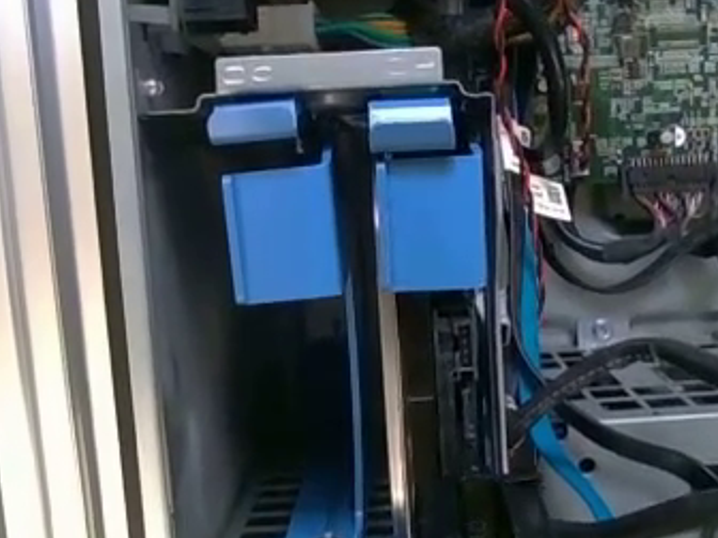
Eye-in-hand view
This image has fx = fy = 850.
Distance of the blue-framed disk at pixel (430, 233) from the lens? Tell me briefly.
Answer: In camera coordinates, the blue-framed disk at pixel (430, 233) has a depth of 165mm.
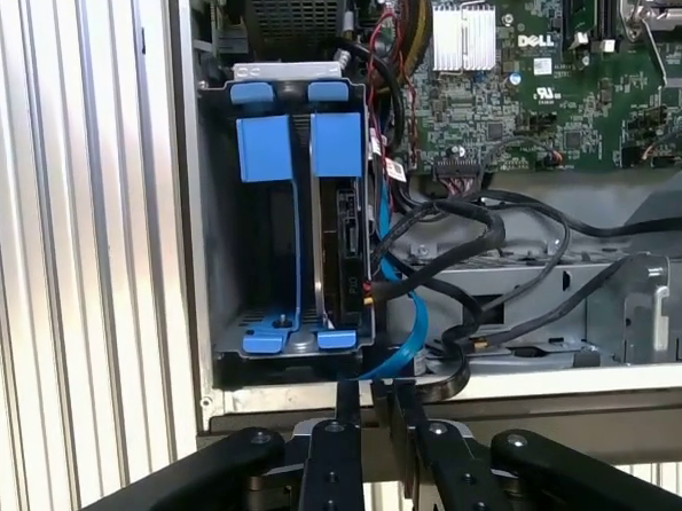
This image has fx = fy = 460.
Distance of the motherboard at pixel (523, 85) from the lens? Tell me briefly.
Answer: In camera coordinates, the motherboard at pixel (523, 85) has a depth of 329mm.
